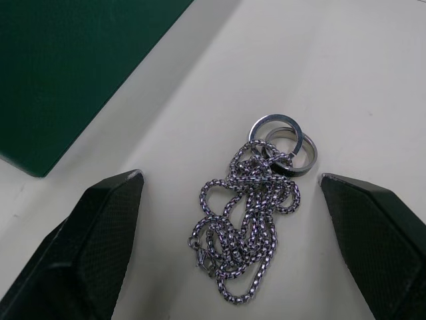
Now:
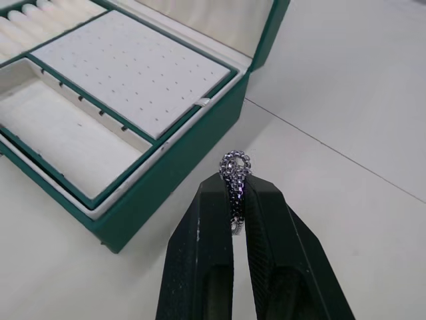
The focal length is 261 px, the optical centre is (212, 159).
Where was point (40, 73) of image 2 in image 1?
out of view
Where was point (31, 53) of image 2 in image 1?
out of view
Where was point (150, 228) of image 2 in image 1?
[97, 132]
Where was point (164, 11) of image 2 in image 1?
out of view
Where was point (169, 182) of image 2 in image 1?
[111, 38]
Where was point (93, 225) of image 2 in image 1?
out of view
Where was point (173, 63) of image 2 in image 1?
out of view
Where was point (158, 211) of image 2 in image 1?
[108, 104]
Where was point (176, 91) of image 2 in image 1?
out of view
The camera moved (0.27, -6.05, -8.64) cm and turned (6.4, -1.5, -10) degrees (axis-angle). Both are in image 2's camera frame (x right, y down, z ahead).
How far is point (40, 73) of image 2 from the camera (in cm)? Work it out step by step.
Same point in image 1: out of view, so can't triangulate
Estimated depth ≈ 20.0 cm
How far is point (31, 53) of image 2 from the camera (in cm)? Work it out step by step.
Same point in image 1: out of view, so can't triangulate
Estimated depth ≈ 20.1 cm
